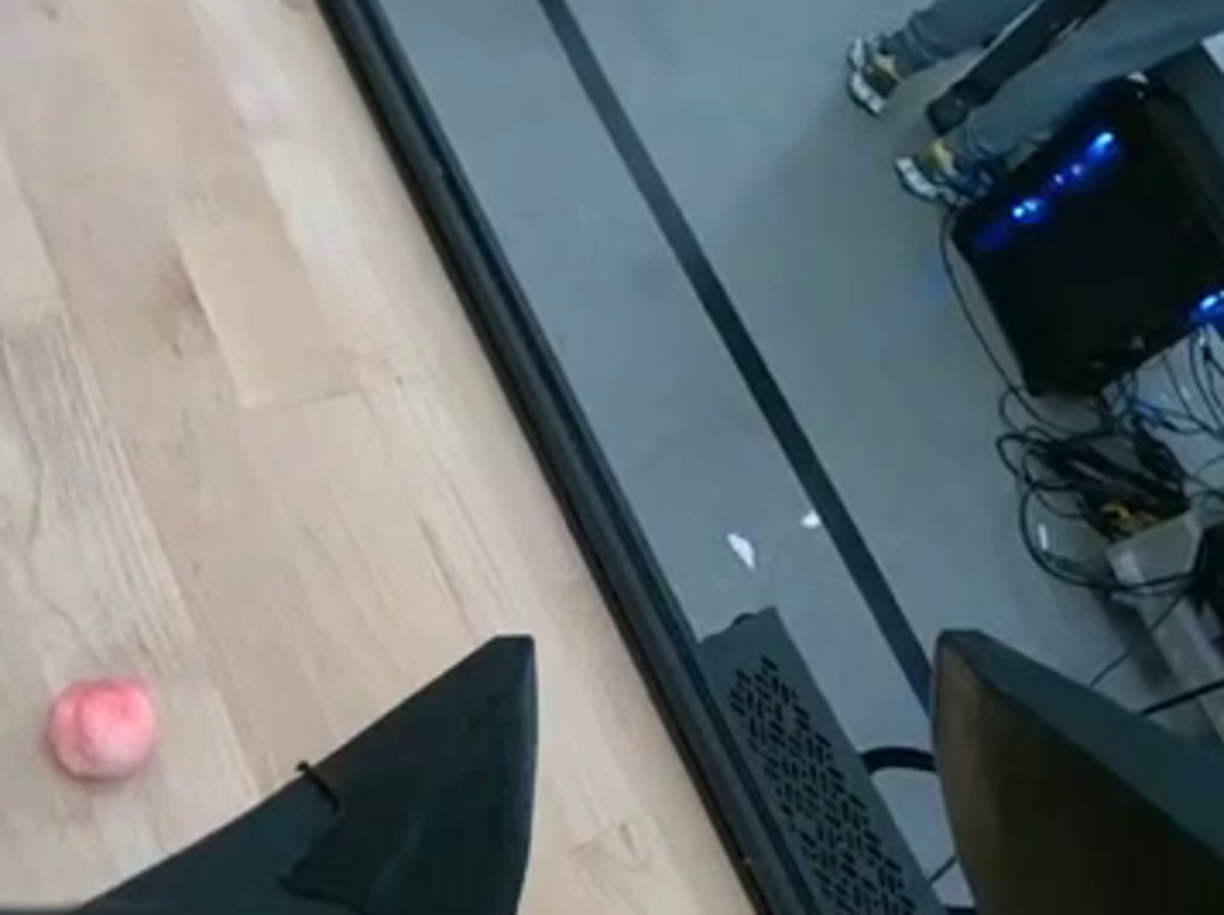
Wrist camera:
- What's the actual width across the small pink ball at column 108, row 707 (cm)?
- 2.9cm.
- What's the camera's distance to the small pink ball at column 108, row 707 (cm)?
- 31.9cm.
